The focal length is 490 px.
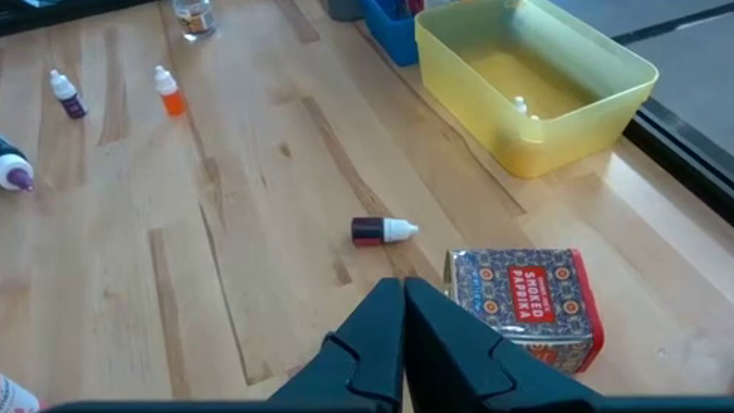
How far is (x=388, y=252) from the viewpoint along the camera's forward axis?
35.7cm

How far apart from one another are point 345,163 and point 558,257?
19.9 cm

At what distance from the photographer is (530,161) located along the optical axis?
1.267 ft

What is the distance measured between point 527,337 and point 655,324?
111 mm

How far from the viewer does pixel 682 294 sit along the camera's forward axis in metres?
0.322

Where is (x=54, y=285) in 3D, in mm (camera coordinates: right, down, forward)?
(-231, 58, 352)

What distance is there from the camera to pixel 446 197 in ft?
1.279

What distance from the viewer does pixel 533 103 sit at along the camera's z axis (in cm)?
46.3

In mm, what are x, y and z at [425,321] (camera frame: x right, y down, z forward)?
(10, 20, 84)

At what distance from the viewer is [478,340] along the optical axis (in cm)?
7.5

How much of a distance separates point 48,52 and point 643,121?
2.116 feet

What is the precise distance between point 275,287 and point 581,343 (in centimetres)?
19.9

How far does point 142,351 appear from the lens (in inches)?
12.35

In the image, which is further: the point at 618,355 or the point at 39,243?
the point at 39,243

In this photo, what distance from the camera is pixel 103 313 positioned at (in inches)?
13.16

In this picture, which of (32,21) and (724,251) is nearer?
(724,251)

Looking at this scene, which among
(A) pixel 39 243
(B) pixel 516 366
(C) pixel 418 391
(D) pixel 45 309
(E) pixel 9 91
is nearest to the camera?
(B) pixel 516 366

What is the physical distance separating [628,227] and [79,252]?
16.46 inches

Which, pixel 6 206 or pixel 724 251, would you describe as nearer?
pixel 724 251

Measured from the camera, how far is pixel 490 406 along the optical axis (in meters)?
0.058

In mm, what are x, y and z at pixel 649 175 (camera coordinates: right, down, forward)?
(230, -25, 396)

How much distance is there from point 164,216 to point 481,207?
0.831ft

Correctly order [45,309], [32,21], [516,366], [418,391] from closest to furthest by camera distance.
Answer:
[516,366] → [418,391] → [45,309] → [32,21]
